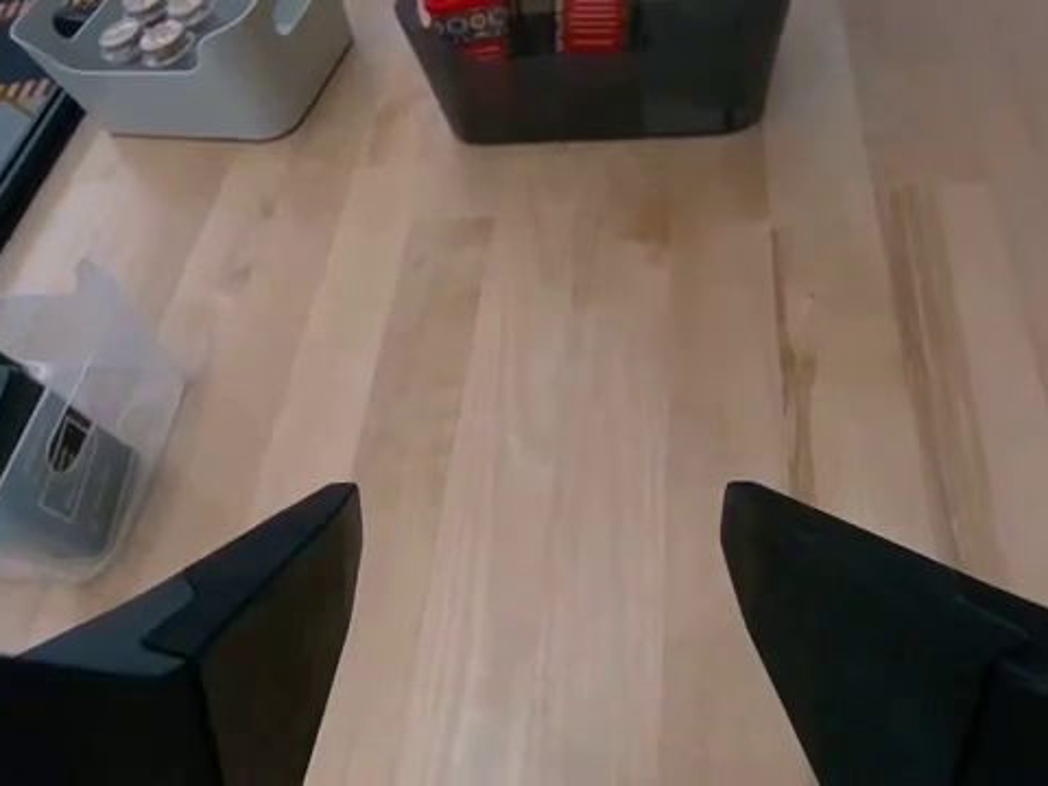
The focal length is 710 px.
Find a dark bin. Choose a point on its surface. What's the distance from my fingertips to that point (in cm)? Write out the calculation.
Where the fingertips would meet: pixel (536, 524), depth ≈ 11.0 cm
Dark bin: pixel (675, 88), depth ≈ 35.8 cm
Ahead = object depth - fingertip depth = 35.8 - 11.0 = 24.8 cm
Right of the fingertips ≈ 9.4 cm
Down from the fingertips ≈ -17.8 cm
Total distance = √(ahead² + right² + down²) = √(24.8² + 9.4² + (-17.8)²) = 31.9 cm
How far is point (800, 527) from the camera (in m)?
0.086
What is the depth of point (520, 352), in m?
0.337
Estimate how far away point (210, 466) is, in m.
0.346
